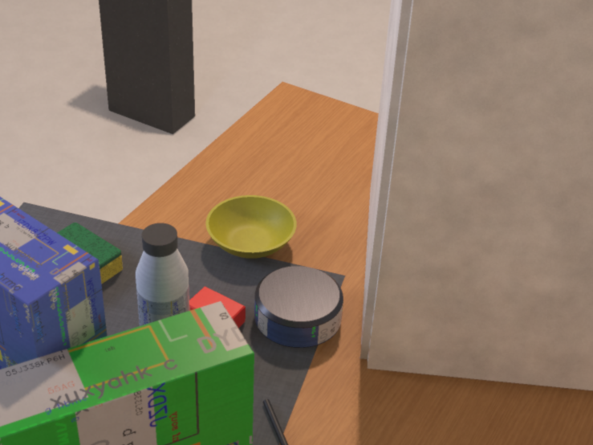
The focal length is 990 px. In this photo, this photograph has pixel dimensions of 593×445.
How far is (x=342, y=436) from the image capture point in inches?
33.85

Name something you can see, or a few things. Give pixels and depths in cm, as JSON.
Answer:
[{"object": "can", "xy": [298, 307], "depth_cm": 93.2}, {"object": "bowl", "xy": [251, 226], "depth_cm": 107.1}]

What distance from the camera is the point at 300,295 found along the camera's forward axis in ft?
3.096

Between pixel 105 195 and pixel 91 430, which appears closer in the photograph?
pixel 91 430

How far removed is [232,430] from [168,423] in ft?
0.195

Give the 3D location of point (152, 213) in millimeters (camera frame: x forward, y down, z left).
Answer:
(1088, -10, 158)

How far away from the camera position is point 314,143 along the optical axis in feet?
3.957

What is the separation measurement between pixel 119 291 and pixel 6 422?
1.135ft

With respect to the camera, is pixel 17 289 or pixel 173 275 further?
pixel 173 275

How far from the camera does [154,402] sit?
688 mm

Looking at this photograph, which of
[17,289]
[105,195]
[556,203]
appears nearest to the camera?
[17,289]

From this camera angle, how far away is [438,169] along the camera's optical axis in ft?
2.532

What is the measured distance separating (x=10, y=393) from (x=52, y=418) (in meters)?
0.038

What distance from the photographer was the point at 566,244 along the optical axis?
31.74 inches

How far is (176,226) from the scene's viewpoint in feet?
3.516

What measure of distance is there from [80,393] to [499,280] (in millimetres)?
364

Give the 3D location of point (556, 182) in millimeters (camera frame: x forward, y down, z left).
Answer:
(769, -31, -201)

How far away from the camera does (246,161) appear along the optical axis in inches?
46.08
